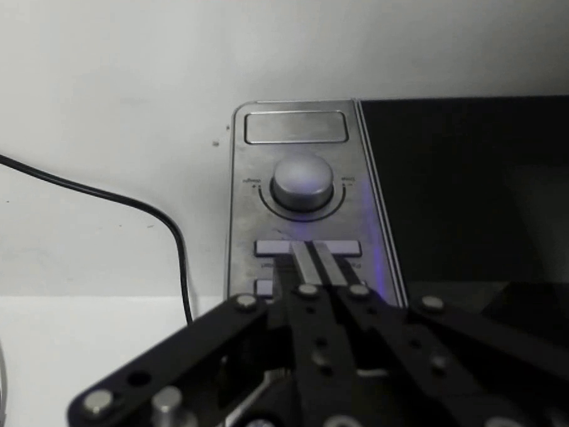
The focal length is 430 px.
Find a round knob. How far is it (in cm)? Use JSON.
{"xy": [303, 178], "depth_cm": 21.8}
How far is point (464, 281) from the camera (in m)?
0.193
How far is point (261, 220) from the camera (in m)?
0.217
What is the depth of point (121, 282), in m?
0.507
